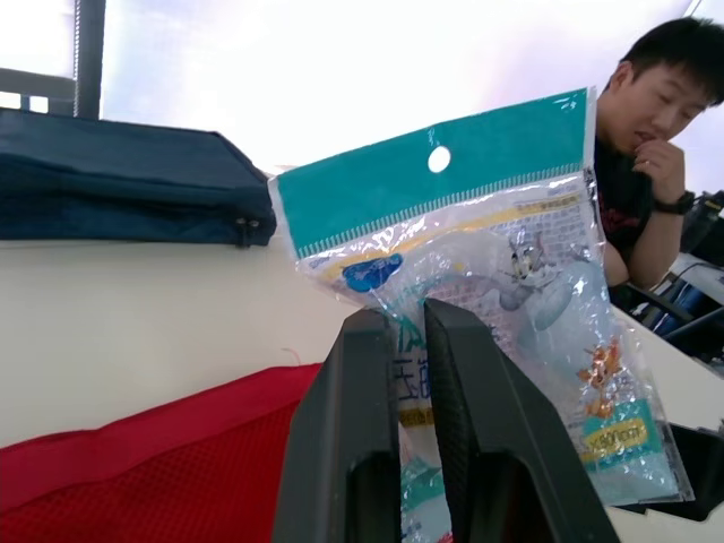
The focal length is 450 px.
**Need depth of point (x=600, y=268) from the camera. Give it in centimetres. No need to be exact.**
I'd say 12 cm.

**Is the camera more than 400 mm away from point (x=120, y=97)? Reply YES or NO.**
YES

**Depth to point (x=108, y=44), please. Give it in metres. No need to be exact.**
The depth is 0.65 m.

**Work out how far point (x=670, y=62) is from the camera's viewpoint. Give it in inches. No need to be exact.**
Estimated at 33 in.

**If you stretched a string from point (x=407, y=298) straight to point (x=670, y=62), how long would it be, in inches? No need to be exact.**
approx 39 in

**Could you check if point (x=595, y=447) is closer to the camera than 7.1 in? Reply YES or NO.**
YES

